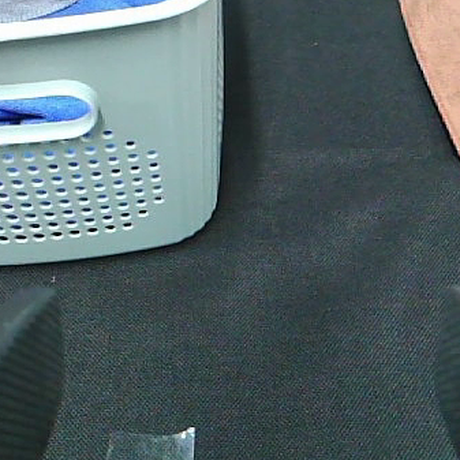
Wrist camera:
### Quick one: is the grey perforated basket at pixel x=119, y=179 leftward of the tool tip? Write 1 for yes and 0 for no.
1

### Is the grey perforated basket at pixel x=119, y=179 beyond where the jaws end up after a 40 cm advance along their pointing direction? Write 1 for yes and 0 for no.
0

